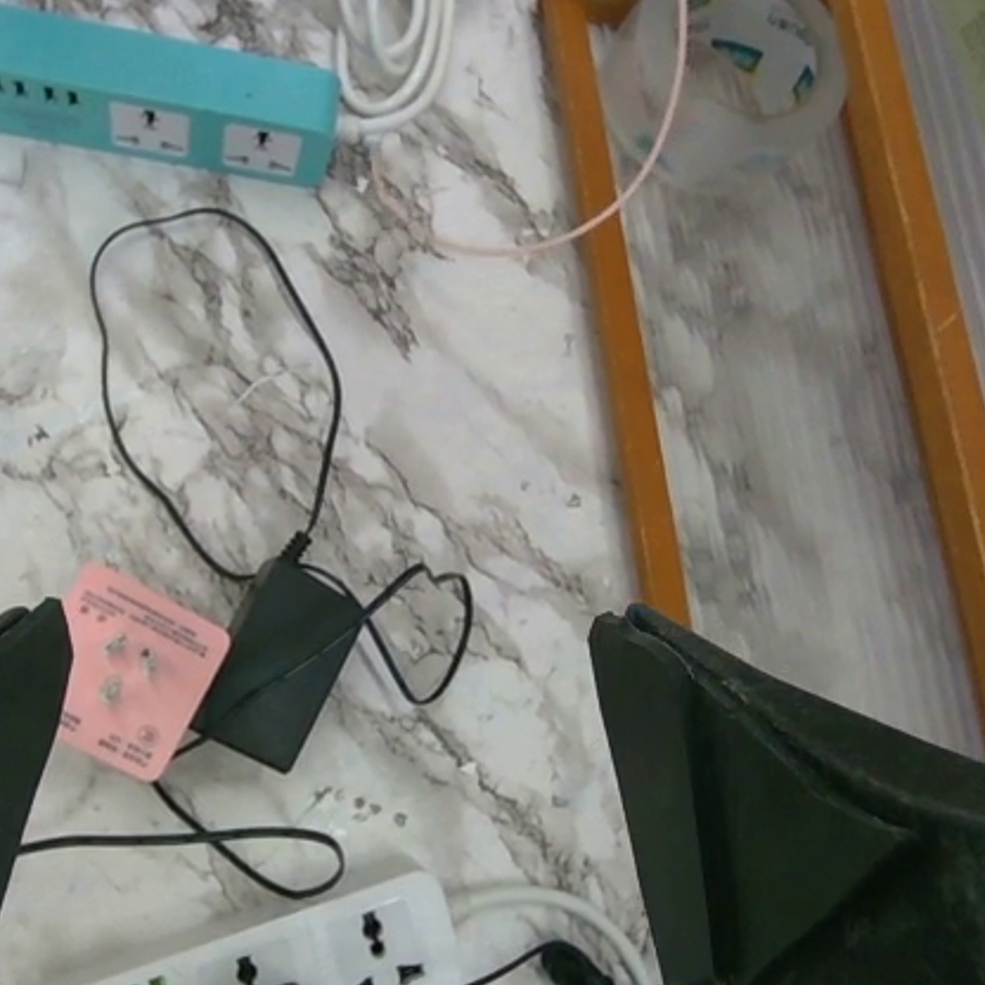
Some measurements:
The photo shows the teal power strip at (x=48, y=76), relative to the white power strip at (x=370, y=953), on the left.
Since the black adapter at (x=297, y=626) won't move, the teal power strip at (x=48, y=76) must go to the right in the image to meet it.
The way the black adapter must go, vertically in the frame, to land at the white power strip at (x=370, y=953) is down.
